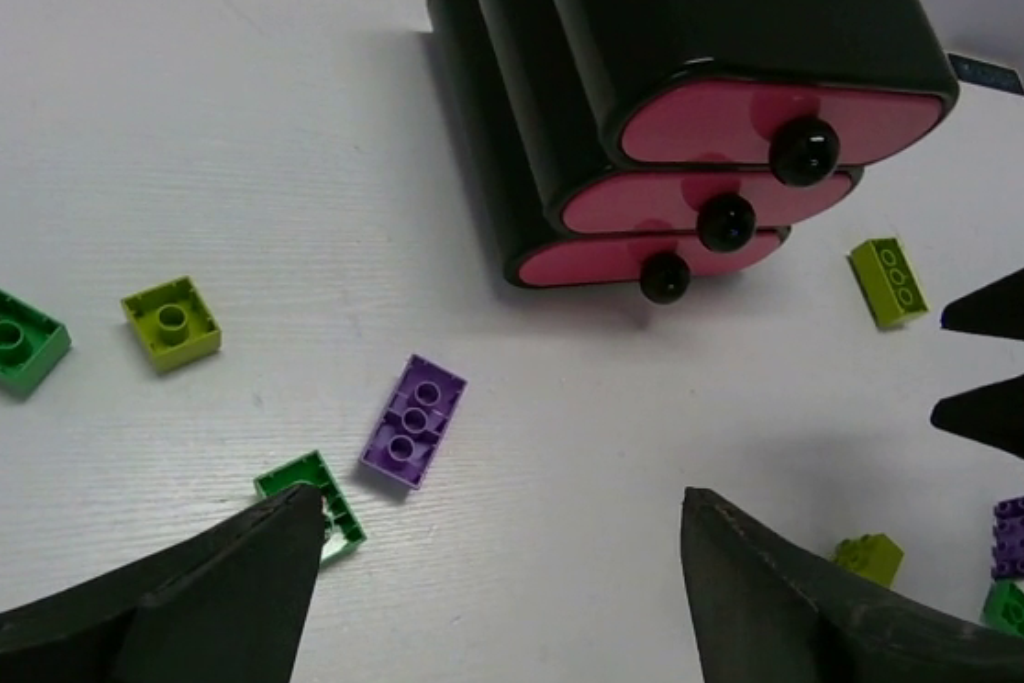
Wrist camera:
the lime brick @ (x=177, y=331) depth from viewpoint (centimetres): 32.8
the green lego @ (x=6, y=340) depth from viewpoint (centimetres): 30.6
the green studded brick @ (x=881, y=268) depth from viewpoint (centimetres): 52.8
the purple lego @ (x=413, y=425) depth from viewpoint (centimetres): 36.7
